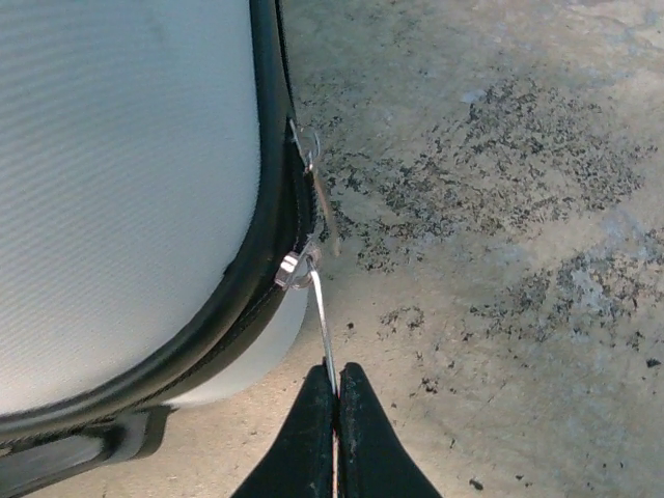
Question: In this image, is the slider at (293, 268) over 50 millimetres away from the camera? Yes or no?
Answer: Yes

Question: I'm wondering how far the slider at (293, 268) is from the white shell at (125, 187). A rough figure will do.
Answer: My estimate is 4 centimetres.

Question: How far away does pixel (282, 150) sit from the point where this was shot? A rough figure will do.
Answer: It's about 8 centimetres away.

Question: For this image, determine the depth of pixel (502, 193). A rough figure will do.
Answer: Looks like 22 centimetres.

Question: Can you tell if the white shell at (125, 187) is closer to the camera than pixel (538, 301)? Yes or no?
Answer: Yes

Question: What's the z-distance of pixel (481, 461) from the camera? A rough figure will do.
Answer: Its depth is about 17 centimetres.

